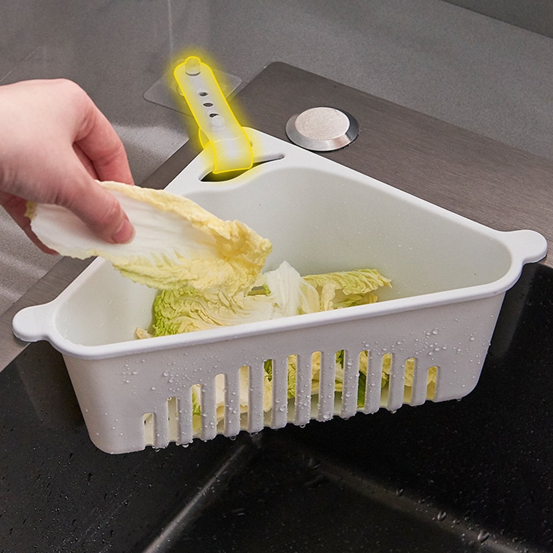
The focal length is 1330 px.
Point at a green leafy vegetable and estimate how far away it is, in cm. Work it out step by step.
Pixel: (162, 242)
Edges: (26, 213), (263, 260)
Size in the image = √((263 - 26)² + (260 - 213)²) = 242 px
Real size ≈ 12.4 cm
Depth = focal length · real size / size in the image = 1330 · 12.4 / 242 = 68.1 cm
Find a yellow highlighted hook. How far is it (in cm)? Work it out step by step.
Pixel: (214, 116)
Edges: (185, 59), (240, 170)
Size in the image = √((240 - 185)² + (170 - 59)²) = 124 px
Real size ≈ 7.4 cm
Depth = focal length · real size / size in the image = 1330 · 7.4 / 124 = 79.4 cm
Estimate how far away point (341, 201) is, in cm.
78.7
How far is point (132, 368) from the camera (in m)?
0.684
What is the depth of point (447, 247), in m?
0.764
